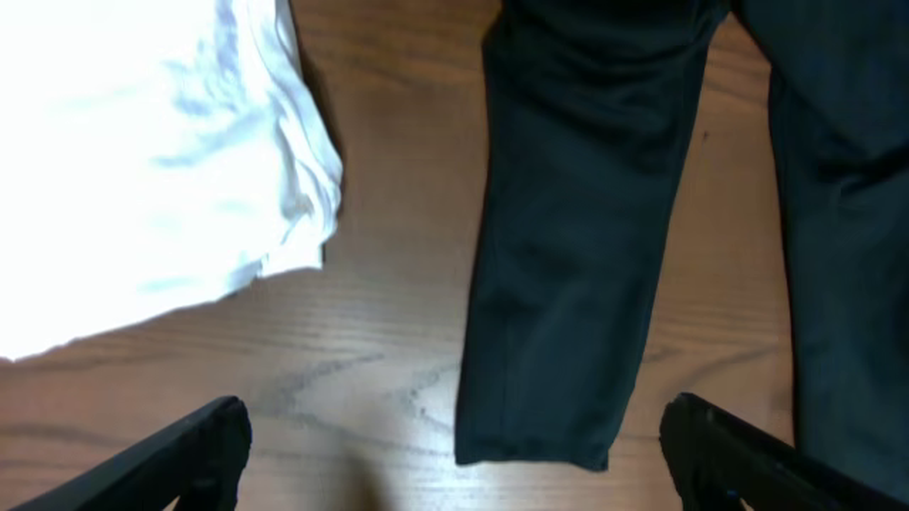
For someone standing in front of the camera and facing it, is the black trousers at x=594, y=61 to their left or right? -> left
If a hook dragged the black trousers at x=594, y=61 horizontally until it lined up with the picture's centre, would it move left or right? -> left
